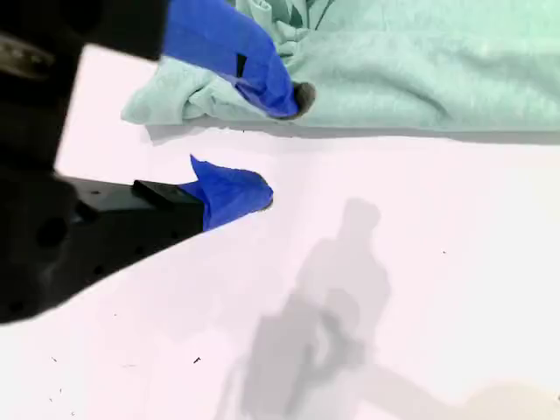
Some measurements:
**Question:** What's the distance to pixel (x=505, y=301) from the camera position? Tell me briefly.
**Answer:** It's about 4.9 inches away.

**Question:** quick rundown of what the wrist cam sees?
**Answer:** A black gripper with blue-wrapped fingertips comes in from the left over a white surface. A pale green piece of fabric lies along the top, partly rumpled near the upper finger. There's a soft grey shadow on the surface in the lower middle and a few small dark specks.

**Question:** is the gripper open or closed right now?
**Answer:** It's open, with a gap between the two fingertips.

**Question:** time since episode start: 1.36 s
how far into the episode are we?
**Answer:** 1.36 s in

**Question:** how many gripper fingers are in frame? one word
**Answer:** Two

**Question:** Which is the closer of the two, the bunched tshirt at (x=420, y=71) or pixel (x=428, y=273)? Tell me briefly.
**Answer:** It looks like pixel (x=428, y=273) is nearer.

